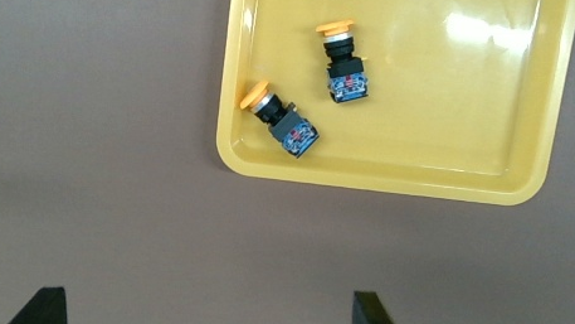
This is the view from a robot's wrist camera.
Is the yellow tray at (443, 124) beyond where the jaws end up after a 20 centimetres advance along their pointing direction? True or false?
true
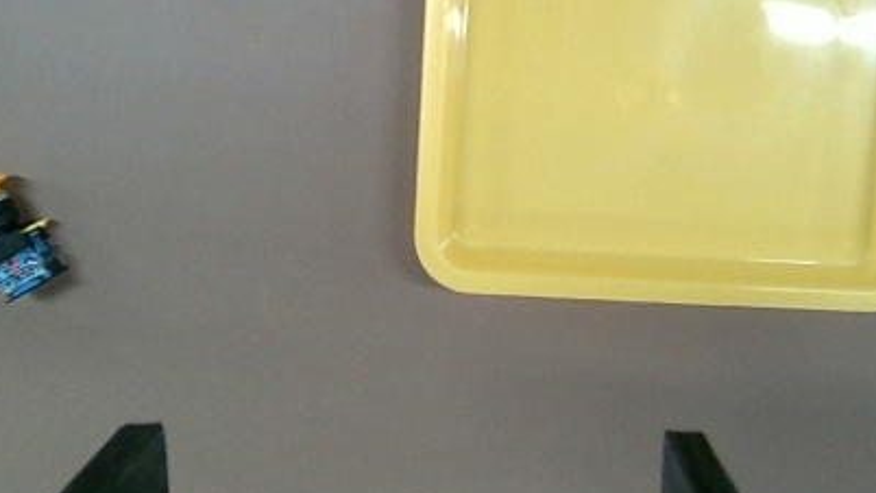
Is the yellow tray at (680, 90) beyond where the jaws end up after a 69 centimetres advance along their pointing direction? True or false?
false
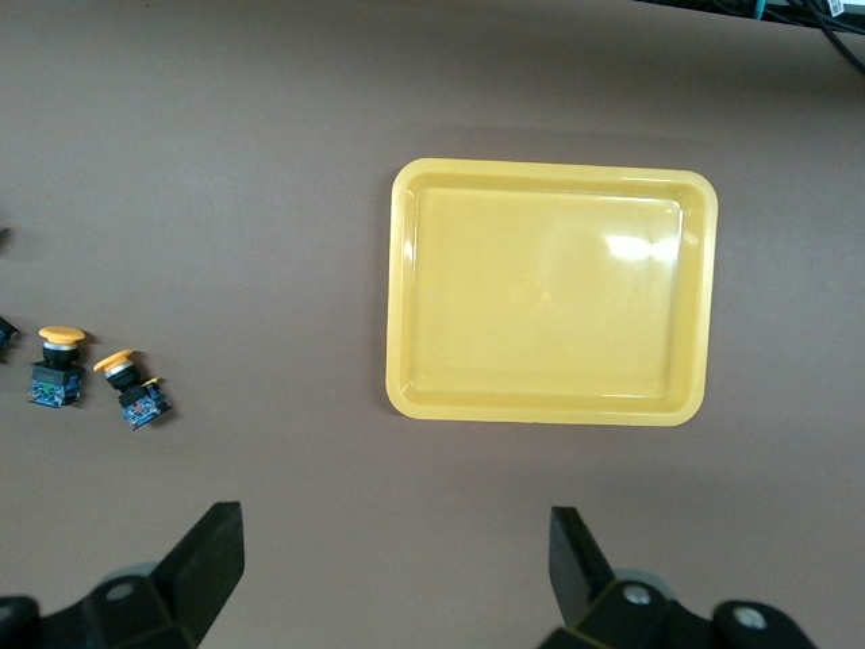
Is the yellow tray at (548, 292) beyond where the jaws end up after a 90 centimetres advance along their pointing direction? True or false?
false
